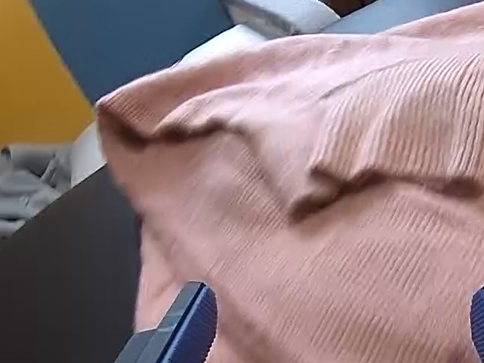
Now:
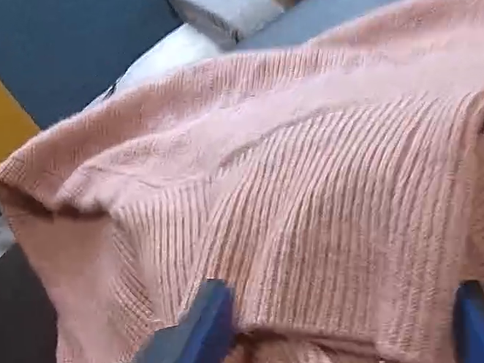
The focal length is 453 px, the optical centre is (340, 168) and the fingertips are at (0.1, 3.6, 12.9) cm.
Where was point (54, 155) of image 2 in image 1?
[159, 94]
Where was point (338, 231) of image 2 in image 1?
[422, 115]
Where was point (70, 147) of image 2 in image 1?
[174, 89]
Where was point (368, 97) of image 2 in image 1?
[435, 54]
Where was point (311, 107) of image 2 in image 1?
[395, 61]
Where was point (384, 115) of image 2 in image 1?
[449, 60]
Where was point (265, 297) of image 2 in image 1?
[374, 151]
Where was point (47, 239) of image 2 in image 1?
[139, 162]
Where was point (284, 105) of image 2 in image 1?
[370, 63]
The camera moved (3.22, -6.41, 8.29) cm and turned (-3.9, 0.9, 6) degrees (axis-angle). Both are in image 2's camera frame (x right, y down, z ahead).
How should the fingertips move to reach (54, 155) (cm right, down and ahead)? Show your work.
In image 1: (159, 94)
Lens distortion: too large to triangulate
Estimated depth ≈ 26.0 cm
Right of the camera ≈ -19.2 cm
Down from the camera ≈ -0.9 cm
Offset = (right, down, depth) - fingertips = (-19.2, -0.9, 26.0) - (0.1, 3.6, 12.9) = (-19.3, -4.5, 13.1) cm
Between the fingers? no
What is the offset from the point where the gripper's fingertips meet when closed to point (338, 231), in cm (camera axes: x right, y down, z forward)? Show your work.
In image 1: (422, 115)
Lens distortion: small
Corrected for the turn = (422, 115) rotated by (3.9, -0.9, -6) degrees = (408, 76)
Parallax in y = 76 - 231 = -155 px
Pixels from centre = 76 - 168 = -92 px
Depth = (focal length × move down - pixels from centre × move ahead) / parallax = (453 × (-6.41) - (-92) × 8.29) / (-155) = (-2903.73 - (-762.68)) / (-155) = -2141.05 / (-155) = 13.8 cm
Right of the camera = (x - centre x) × depth / focal length = (338 - 340) × 13.8 / 453 = -0.1 cm
Down from the camera = (y - centre y) × depth / focal length = (231 - 168) × 13.8 / 453 = 1.9 cm
Offset = (right, down, depth) - fingertips = (-0.1, 1.9, 13.8) - (0.1, 3.6, 12.9) = (-0.2, -1.7, 0.9) cm
Between the fingers? maybe
